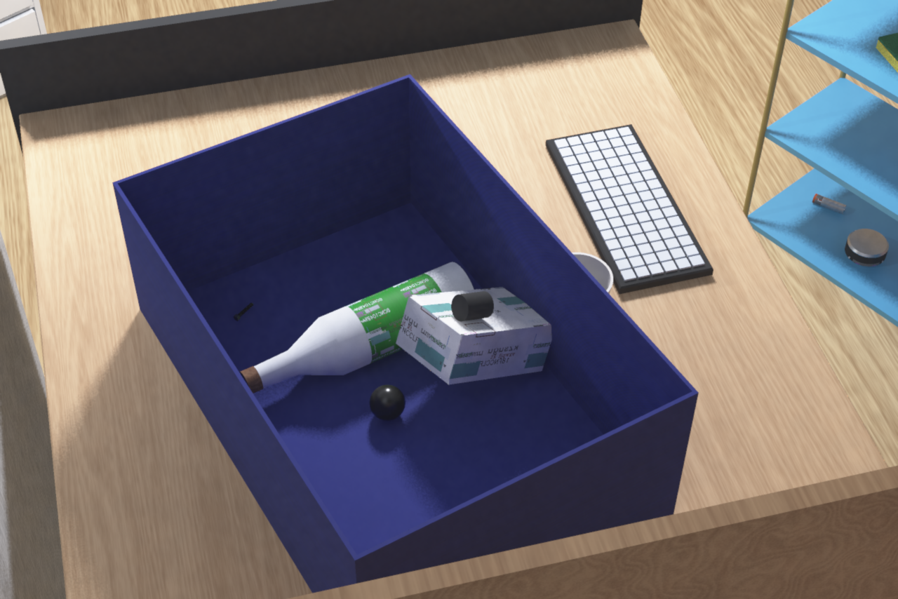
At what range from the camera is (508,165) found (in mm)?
2085

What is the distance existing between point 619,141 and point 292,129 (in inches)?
20.18

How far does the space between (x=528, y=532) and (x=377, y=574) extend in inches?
7.29

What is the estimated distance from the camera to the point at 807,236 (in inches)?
123.48

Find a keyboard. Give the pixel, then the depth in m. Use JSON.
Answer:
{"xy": [628, 209], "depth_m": 2.002}

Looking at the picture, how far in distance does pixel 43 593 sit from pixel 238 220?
0.600m

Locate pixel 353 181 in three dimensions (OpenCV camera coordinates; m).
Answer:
(-0.124, -0.155, 1.941)

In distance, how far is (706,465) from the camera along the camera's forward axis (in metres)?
1.733

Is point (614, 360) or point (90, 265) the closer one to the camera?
point (614, 360)

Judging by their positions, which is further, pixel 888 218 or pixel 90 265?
pixel 888 218

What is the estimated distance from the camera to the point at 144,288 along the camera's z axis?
5.930 feet

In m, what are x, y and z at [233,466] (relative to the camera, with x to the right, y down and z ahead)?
(-0.251, 0.195, 1.727)

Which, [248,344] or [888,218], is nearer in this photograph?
[248,344]

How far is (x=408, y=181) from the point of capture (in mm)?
1997

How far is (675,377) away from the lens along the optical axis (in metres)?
1.546

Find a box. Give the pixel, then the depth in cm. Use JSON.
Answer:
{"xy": [476, 340], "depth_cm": 169.6}

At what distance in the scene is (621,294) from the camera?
1919 mm

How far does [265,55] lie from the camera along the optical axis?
218.8cm

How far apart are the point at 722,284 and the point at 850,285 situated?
3.945ft
